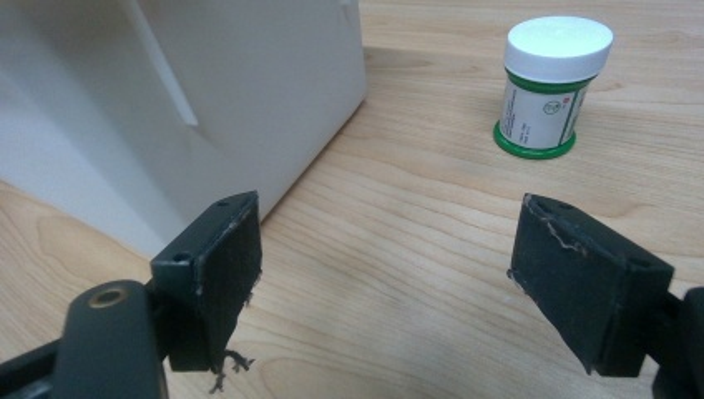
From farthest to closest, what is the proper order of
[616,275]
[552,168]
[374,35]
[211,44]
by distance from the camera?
[374,35], [552,168], [211,44], [616,275]

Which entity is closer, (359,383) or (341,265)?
(359,383)

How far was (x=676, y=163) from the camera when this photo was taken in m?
0.17

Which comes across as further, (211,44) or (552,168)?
(552,168)

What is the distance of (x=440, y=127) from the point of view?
0.21 meters

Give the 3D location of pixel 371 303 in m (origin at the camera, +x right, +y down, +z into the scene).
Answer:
(0.008, 0.040, 0.140)

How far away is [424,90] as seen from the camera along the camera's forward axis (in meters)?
0.24

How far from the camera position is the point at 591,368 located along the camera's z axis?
7.0 centimetres

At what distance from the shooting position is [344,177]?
0.19 metres

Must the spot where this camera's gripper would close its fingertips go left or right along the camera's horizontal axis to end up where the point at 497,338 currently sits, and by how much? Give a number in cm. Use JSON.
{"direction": "right", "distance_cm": 4.1}

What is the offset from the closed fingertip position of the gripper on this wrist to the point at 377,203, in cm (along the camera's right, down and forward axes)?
(0.4, -0.4, 6.3)

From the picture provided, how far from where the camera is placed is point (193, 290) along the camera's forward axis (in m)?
0.06

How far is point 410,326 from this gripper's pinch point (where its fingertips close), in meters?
0.05

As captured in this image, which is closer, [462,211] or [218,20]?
[218,20]

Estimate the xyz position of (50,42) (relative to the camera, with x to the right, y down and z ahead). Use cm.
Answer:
(-7.1, -3.7, 8.4)

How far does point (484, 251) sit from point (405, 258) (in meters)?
0.03

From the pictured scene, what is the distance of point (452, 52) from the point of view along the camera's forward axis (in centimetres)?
26.9

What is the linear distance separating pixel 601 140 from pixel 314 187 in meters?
0.15

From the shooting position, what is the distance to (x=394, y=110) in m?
0.23

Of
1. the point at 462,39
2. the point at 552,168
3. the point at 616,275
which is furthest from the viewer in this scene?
the point at 462,39

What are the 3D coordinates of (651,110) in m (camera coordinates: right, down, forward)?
(0.161, -0.047, 0.192)

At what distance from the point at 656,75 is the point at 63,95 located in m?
0.29

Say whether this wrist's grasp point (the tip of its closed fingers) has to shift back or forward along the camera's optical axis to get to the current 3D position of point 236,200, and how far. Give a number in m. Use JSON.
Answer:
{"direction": "back", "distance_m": 0.019}

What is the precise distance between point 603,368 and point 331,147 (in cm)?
16.8

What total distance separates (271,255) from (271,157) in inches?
1.74

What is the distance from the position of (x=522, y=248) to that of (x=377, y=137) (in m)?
0.13

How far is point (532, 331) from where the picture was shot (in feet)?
0.41
